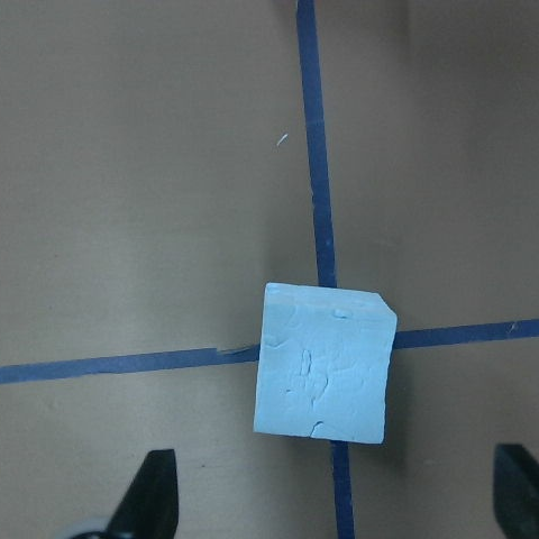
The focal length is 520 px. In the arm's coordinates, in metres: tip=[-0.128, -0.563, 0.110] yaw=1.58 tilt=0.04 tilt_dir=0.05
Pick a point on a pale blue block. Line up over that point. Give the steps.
Pale blue block: pixel (327, 337)
Spot straight below the gripper: (318, 373)
Error right in the picture ≈ 0.004 m
Error up in the picture ≈ 0.017 m
Picture right, in the arm's axes = (cos(yaw), sin(yaw)) = (cos(1.58), sin(1.58)) = (-0.009, 1.000)
Picture up, in the arm's axes = (-sin(yaw), cos(yaw)) = (-1.000, -0.009)
Move = error right · picture right + error up · picture up = 0.004 · (-0.009, 1.000) + 0.017 · (-1.000, -0.009) = (-0.017, 0.004) m
Target = tip + move = (-0.128, -0.563) + (-0.017, 0.004) = (-0.145, -0.559) m
Length of the move = √((-0.017)² + 0.004²) = 0.017 m
Lined up before the move (within 0.02 m)? 0.017 < 0.02, so yes
